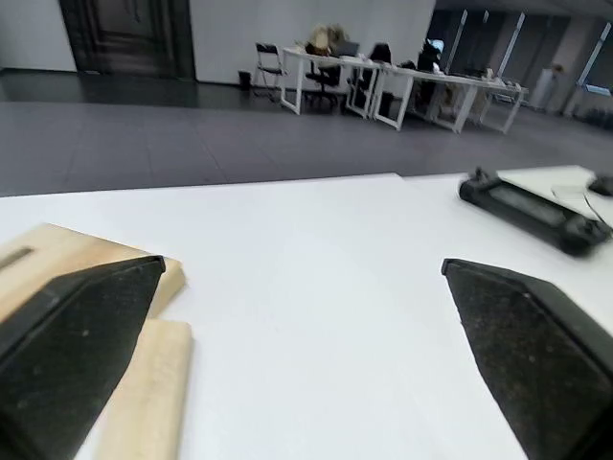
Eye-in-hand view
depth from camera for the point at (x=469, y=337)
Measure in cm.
8.4
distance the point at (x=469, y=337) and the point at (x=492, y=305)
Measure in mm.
16
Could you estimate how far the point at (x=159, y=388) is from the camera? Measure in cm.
18.5
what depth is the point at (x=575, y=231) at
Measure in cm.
40.1
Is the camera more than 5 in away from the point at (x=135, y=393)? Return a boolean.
True
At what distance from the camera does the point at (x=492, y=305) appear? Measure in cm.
7.3
